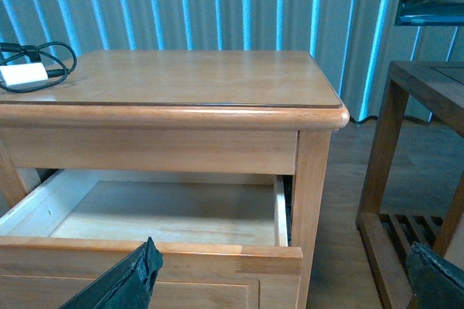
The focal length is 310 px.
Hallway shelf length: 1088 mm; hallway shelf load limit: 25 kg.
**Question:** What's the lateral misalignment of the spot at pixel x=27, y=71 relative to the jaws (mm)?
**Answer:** 283 millimetres left

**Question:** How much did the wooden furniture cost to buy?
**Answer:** Can't tell from the photo

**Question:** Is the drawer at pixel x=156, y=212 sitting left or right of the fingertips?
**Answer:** left

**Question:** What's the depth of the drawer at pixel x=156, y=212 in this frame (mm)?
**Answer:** 502 millimetres

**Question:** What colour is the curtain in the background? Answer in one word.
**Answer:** Blue

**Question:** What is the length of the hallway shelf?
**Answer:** 1088 mm

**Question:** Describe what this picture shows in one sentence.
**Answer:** A wooden cabinet with an open, empty drawer stands in front of a curtain, with a cable and a white item on top and dark gripper fingers at the lower edges.

